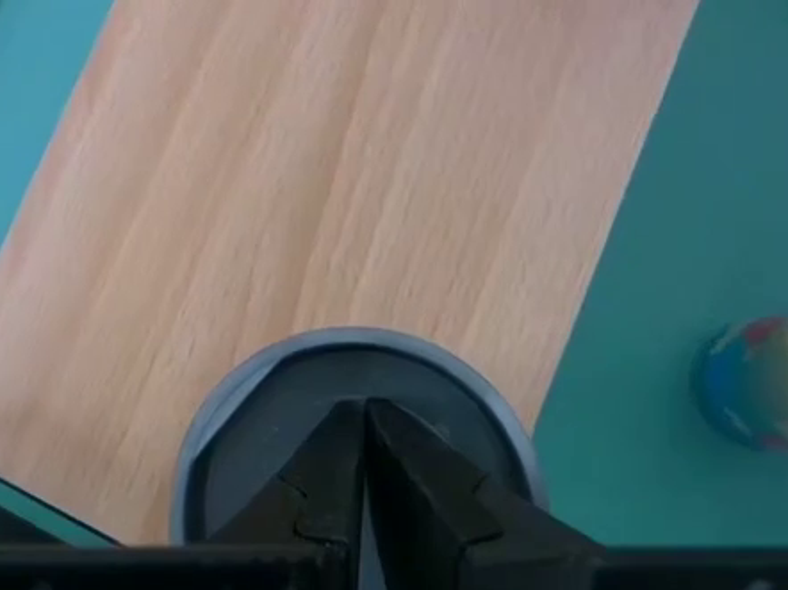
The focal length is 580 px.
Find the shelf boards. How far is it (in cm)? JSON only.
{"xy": [325, 196], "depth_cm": 18.6}
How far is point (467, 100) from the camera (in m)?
0.182
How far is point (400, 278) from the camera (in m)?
0.179
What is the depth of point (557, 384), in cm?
30.3
